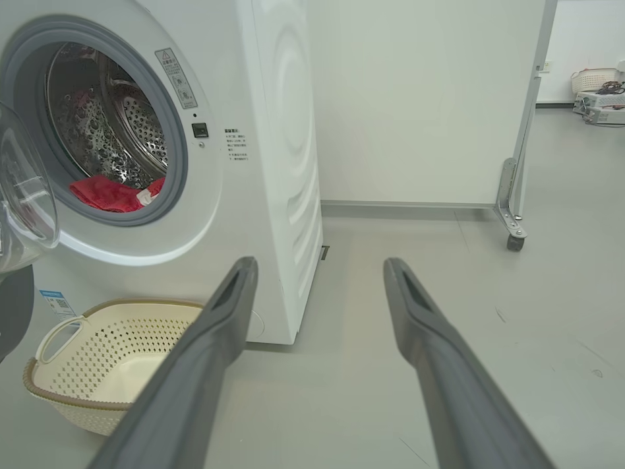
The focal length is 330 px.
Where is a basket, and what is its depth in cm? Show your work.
Pixel: (89, 380)
Edges: (58, 411), (140, 300)
Size in pixels = sqrt((140 - 58)**2 + (411 - 300)**2) = 138 px
Real size ~ 22.9 cm
Distance = focal length * real size / size in pixels = 330 * 22.9 / 138 = 54.8 cm
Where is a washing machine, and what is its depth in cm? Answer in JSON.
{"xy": [154, 88], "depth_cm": 44.3}
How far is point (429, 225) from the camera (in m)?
1.110
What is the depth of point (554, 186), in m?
1.291
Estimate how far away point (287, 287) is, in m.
0.614
